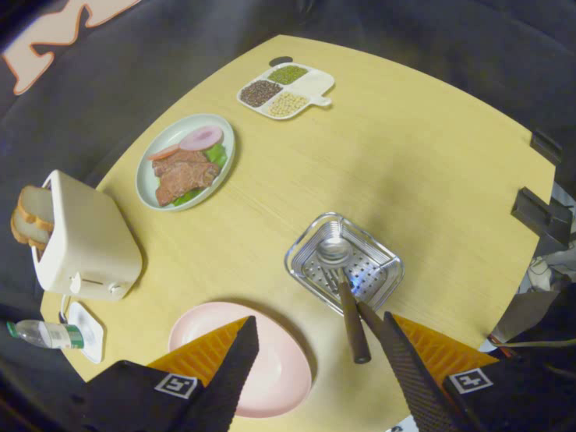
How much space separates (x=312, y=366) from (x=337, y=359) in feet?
0.12

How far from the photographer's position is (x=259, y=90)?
0.46m

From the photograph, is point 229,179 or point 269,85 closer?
point 229,179

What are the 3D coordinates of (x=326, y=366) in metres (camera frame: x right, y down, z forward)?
(0.044, 0.225, 0.276)

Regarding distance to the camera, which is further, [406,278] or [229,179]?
[229,179]

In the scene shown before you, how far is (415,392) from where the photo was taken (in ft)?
0.22

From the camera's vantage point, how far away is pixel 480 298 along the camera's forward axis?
258 millimetres

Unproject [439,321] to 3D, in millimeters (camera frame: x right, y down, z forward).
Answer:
(194, 160, 264)

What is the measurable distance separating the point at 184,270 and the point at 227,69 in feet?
1.79

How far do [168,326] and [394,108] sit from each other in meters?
0.57

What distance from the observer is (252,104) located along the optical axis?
0.44 meters

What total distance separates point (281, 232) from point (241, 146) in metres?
0.20

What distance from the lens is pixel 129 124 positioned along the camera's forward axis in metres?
0.52

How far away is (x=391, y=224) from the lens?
12.81 inches

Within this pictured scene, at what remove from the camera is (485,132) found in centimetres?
33.9

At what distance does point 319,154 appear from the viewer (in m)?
0.39

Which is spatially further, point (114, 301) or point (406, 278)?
point (114, 301)
